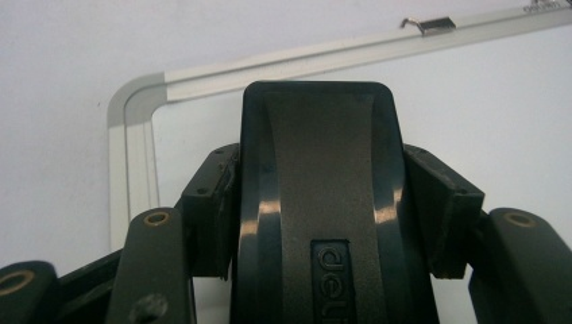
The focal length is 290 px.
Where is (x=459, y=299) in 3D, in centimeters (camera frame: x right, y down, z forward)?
(5.5, 4.3, 9.1)

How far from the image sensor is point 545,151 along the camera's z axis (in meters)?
0.126

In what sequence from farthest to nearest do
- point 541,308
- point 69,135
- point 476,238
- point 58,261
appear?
point 69,135 > point 58,261 > point 476,238 > point 541,308

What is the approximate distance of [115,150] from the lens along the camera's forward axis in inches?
4.58

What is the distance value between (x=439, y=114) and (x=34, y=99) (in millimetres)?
192

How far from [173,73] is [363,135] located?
0.310 ft

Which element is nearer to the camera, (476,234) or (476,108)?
(476,234)

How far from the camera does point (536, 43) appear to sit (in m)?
0.152

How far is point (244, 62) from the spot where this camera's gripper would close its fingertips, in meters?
0.063

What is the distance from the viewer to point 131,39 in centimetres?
16.1

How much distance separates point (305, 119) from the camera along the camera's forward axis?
88 millimetres

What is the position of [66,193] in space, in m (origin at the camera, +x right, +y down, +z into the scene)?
(-0.091, 0.013, 0.120)

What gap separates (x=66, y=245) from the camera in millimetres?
111

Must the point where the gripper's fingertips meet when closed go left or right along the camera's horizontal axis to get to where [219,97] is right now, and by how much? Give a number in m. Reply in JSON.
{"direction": "left", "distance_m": 0.040}

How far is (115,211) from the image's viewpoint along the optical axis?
0.107 metres

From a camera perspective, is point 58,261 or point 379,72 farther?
point 379,72

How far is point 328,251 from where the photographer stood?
0.227 ft

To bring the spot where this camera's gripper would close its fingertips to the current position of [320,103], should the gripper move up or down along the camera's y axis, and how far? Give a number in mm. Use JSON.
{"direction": "up", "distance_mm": 20}

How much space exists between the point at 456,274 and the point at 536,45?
0.485ft

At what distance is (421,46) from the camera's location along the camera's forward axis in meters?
0.146

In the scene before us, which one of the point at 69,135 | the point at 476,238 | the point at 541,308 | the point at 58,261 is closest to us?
the point at 541,308

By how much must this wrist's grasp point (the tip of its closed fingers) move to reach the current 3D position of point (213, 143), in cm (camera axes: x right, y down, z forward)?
(-4.0, -1.0, 1.0)

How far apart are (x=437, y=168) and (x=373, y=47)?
0.288 feet

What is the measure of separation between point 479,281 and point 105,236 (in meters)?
0.122

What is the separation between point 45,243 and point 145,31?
0.118 m

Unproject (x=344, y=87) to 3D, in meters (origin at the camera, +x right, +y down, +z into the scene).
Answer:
(0.019, -0.024, 0.095)
